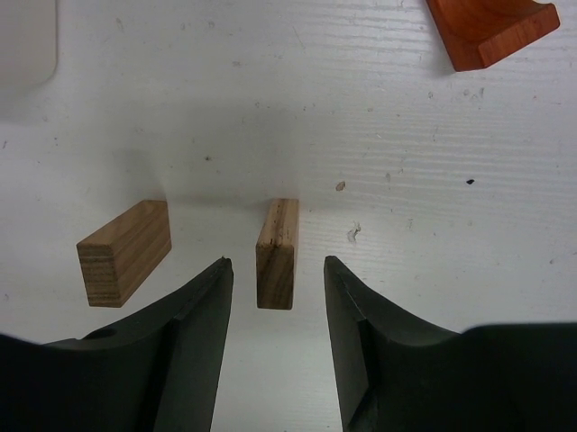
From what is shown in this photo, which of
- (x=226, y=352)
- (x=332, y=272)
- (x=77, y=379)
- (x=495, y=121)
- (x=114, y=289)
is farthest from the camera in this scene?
(x=226, y=352)

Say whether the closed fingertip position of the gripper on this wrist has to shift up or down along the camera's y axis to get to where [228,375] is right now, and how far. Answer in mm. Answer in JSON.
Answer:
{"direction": "down", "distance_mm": 85}

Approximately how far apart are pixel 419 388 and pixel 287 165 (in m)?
0.14

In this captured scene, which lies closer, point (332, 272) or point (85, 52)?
point (332, 272)

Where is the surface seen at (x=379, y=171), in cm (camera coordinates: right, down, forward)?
(4.5, -2.4, 18.2)

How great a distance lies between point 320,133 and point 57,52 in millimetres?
134

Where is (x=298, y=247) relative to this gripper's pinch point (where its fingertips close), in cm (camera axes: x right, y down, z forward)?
(1.0, -0.3, 5.1)

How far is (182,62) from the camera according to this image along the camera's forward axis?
0.17 meters

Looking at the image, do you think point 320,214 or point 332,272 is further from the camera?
point 320,214

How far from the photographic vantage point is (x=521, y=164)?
0.578 feet

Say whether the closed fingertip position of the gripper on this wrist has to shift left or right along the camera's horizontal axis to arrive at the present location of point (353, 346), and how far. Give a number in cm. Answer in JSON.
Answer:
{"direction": "right", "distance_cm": 2.0}

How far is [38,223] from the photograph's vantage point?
20.4cm

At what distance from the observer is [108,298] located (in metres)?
0.15

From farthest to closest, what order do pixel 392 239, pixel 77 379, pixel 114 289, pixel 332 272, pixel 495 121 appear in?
1. pixel 392 239
2. pixel 495 121
3. pixel 114 289
4. pixel 332 272
5. pixel 77 379

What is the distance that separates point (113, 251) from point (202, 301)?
0.206ft

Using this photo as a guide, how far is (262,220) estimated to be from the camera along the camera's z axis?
195mm

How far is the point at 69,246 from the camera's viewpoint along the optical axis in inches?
8.20

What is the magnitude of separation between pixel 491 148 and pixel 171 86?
161 mm

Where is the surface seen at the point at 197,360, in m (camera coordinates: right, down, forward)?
(-0.025, 0.038, 0.095)

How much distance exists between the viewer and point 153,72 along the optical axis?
0.563 ft

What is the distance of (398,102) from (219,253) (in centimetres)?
12.4

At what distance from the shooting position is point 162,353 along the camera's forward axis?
0.07 m

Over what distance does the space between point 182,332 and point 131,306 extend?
0.523ft

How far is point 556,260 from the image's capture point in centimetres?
19.3

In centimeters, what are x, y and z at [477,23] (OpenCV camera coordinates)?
(7.6, -7.9, 14.2)

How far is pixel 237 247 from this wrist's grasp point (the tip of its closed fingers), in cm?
5.8

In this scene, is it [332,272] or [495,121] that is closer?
[332,272]
